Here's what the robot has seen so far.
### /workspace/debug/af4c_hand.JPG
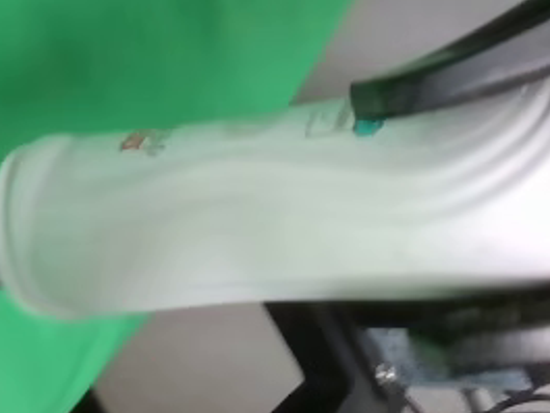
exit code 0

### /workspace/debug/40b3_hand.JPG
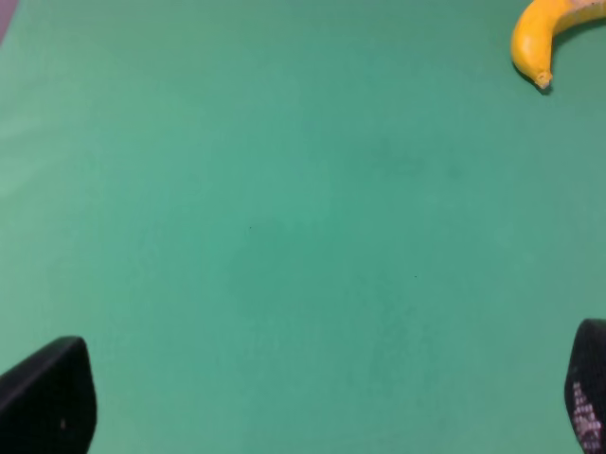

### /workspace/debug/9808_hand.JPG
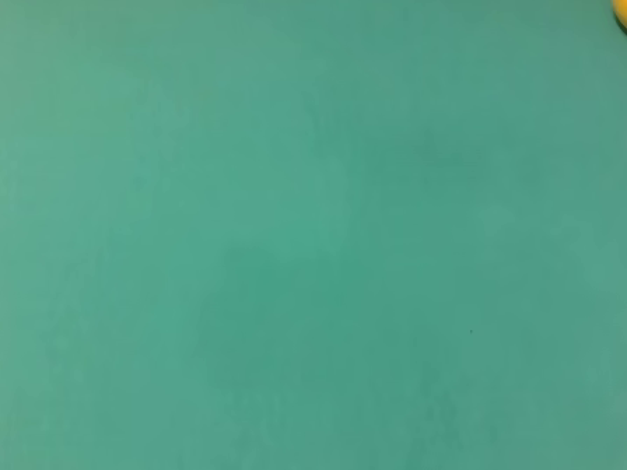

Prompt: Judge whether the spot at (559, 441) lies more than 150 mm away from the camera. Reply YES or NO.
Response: YES

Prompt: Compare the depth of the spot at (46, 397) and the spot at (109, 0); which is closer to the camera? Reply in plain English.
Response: Comparing how far the spot at (46, 397) and the spot at (109, 0) are from the camera, the nearer is the spot at (46, 397).

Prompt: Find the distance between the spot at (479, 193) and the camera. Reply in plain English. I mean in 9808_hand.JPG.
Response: From the lens, the spot at (479, 193) is about 437 mm away.

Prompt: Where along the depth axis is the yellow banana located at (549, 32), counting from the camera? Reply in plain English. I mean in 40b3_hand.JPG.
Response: The estimated depth of the yellow banana located at (549, 32) from the camera is 496 mm.

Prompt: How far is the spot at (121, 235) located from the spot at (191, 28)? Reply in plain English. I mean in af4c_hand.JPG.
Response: The segment joining the spot at (121, 235) and the spot at (191, 28) has a length of 282 mm.

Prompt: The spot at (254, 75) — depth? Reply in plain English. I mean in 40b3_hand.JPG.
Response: Looking through the camera, the spot at (254, 75) is about 490 mm away.

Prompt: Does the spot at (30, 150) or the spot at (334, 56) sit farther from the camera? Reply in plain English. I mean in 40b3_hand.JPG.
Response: Depth comparison of the spot at (30, 150) and the spot at (334, 56): the farther is the spot at (334, 56).

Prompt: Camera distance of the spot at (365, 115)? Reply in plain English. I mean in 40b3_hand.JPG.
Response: Along the camera's viewing axis, the spot at (365, 115) is 470 mm out.

